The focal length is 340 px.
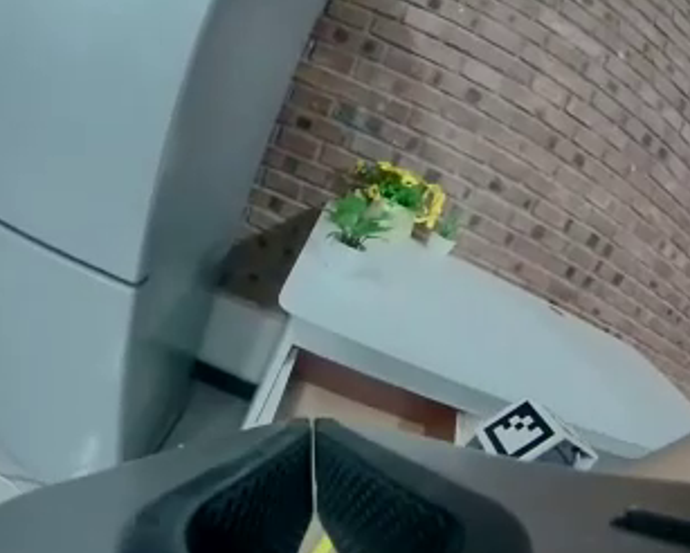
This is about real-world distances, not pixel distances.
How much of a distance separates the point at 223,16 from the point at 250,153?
1.312 ft

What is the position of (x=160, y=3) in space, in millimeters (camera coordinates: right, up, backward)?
(-158, 244, -222)

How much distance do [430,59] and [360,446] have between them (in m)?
0.909

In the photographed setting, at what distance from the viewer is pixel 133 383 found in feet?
1.430

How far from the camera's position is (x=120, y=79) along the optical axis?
246 millimetres

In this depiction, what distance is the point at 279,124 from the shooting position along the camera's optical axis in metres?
0.818

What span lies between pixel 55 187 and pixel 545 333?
0.883 metres

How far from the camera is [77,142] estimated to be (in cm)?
26.7

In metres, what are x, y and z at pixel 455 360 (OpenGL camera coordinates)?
(0.136, -0.103, -0.408)

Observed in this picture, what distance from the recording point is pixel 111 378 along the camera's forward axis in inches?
15.33

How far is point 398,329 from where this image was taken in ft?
1.354

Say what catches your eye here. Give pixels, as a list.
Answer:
- small plant (360, 212)

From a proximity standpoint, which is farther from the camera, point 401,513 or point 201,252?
point 201,252

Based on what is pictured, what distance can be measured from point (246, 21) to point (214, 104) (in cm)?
10.5

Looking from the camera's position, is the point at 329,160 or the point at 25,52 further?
the point at 329,160

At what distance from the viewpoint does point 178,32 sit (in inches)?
9.24

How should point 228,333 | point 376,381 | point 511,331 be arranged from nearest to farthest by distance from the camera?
point 376,381, point 511,331, point 228,333

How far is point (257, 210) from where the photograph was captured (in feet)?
2.987
